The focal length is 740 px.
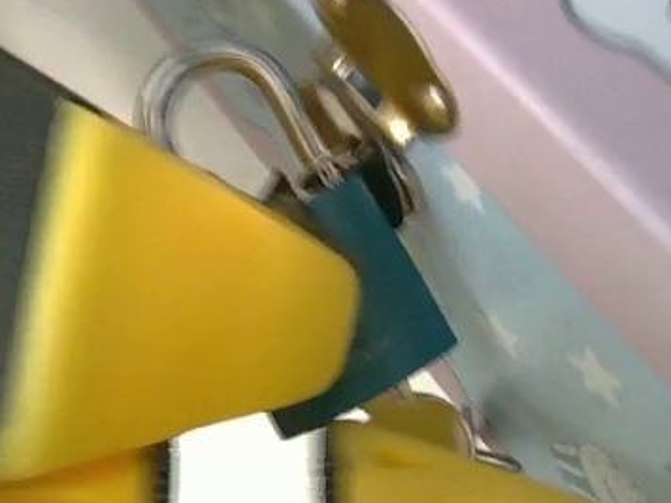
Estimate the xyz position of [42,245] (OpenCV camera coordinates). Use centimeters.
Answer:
(-2.5, 0.0, 6.2)

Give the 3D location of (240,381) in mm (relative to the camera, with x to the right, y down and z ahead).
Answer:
(-10, 13, 76)

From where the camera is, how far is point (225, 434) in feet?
0.67

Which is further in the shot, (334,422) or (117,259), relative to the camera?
(334,422)

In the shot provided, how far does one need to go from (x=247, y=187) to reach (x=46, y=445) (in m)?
0.15

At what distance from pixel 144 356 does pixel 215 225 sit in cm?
1.4

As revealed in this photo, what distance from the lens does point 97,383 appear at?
0.215 ft

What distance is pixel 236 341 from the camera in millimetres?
74

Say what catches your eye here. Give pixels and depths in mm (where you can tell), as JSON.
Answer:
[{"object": "tin", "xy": [600, 178]}, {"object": "padlock", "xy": [377, 300], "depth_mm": 98}]

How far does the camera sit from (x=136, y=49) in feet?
0.73

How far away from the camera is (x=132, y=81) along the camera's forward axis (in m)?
0.22

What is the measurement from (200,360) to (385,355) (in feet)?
0.11

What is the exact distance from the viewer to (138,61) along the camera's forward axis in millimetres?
223

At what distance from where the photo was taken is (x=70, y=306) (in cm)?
6.3

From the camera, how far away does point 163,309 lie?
0.223ft

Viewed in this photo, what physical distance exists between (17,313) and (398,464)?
0.04m

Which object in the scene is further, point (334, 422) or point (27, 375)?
point (334, 422)
